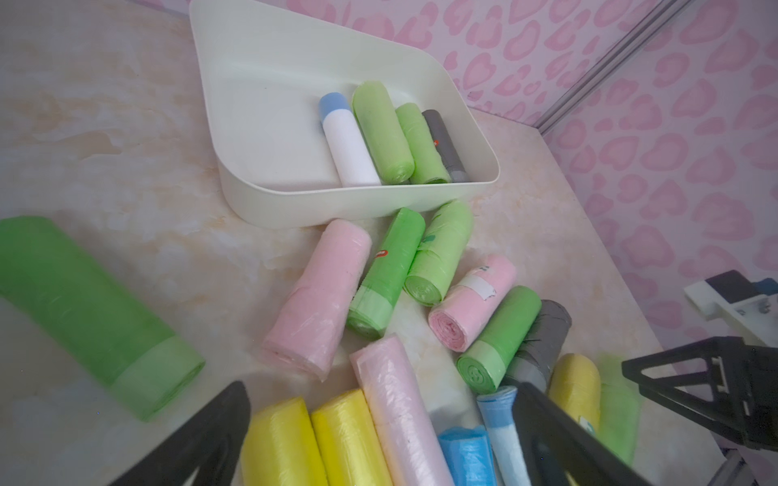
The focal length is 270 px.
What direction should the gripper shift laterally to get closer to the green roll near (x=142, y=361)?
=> left
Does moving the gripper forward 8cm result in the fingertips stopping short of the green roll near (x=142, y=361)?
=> No
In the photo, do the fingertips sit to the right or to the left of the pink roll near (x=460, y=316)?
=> left
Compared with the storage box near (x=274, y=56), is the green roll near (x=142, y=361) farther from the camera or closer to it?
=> closer
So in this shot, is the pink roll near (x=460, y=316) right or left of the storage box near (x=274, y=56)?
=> right
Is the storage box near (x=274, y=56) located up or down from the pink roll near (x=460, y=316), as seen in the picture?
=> up
